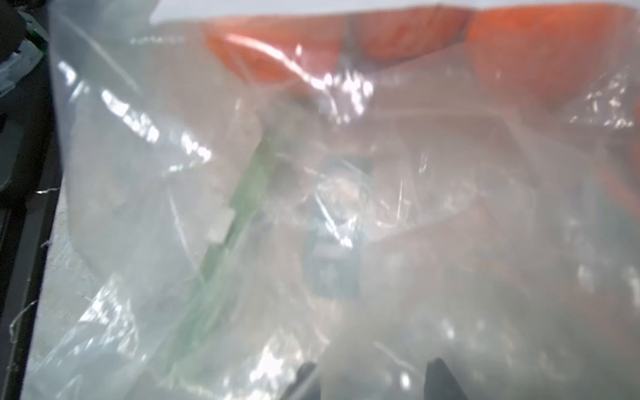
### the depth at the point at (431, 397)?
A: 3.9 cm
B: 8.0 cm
B

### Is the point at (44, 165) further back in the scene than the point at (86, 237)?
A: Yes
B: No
A

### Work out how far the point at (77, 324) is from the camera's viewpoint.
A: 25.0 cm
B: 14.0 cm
B

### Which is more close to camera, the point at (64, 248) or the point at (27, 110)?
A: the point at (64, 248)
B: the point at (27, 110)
A

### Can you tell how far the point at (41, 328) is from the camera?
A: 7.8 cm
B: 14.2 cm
B

